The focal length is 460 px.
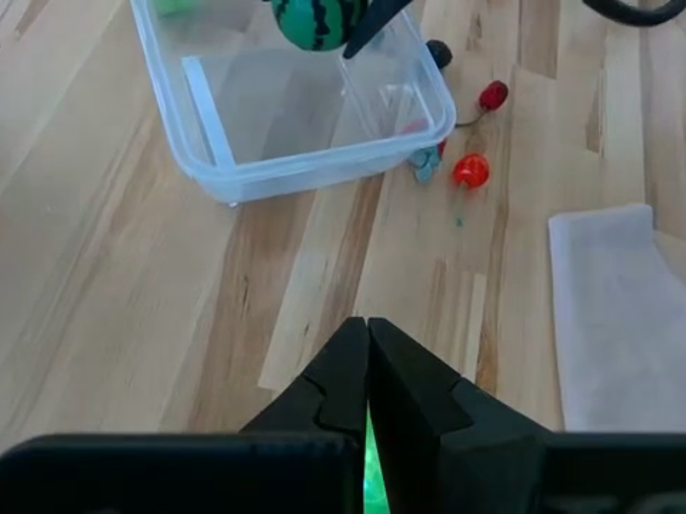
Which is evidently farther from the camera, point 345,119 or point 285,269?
point 345,119

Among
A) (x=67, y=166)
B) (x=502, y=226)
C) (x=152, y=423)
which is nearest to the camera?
(x=152, y=423)

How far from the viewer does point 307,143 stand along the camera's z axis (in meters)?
0.33

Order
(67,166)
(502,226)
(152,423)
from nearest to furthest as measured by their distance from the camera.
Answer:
(152,423) < (67,166) < (502,226)

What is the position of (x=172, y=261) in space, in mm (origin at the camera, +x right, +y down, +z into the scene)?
(-102, 3, 273)

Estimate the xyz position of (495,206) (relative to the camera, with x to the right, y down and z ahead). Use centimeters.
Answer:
(11.3, -3.8, 34.6)

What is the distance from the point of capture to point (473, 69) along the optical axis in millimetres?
393

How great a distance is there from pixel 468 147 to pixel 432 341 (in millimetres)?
158

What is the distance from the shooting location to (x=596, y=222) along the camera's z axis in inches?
14.24

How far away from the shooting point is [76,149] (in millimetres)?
283

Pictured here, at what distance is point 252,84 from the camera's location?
33.2 centimetres

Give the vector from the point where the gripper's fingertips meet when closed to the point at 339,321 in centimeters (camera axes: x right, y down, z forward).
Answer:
(-1.0, 2.0, 17.5)

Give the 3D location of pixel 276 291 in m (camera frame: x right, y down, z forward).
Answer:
(-0.041, 0.021, 0.282)

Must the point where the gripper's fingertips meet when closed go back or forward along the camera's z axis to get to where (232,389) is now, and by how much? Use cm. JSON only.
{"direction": "forward", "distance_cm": 14.6}

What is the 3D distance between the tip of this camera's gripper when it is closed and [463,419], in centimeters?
4.9

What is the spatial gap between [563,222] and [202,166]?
0.867ft

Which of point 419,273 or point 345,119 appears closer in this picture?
point 419,273

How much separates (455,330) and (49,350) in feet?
0.78

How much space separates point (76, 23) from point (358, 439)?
1.209 ft

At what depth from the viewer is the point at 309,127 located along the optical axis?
1.086ft

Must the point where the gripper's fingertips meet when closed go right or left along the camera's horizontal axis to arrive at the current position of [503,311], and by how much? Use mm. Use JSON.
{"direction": "right", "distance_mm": 101}

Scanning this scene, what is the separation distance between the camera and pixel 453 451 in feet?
0.18

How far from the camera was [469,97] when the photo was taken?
380mm

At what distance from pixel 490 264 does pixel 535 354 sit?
0.219 ft

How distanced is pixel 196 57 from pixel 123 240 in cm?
14.7

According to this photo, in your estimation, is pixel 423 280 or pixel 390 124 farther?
pixel 390 124

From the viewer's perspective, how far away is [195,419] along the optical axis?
0.806 feet
